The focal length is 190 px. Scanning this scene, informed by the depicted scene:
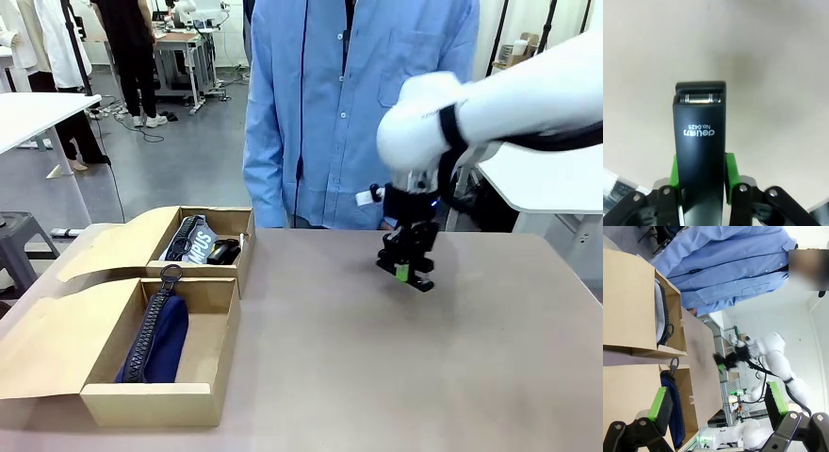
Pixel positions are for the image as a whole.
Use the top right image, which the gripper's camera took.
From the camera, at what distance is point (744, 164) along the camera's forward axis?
1.042 ft

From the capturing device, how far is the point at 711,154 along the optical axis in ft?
0.365

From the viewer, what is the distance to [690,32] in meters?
0.194

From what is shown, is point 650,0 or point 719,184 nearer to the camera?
point 719,184

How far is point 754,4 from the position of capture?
6.84 inches

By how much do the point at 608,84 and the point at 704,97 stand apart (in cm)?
18.9

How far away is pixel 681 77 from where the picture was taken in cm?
22.7

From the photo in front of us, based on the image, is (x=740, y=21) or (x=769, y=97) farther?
(x=769, y=97)

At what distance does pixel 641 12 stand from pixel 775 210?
215mm

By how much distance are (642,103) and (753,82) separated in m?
0.150

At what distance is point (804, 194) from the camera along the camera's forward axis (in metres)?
0.381

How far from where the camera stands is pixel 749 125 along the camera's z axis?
0.268 metres

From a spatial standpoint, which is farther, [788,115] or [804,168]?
[804,168]

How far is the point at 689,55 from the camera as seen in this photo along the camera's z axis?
0.210 metres

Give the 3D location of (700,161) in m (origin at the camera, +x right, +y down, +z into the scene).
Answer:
(-0.009, 0.028, 0.111)

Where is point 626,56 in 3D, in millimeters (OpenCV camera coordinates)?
(-107, -70, 210)

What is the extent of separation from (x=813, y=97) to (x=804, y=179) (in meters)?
0.192
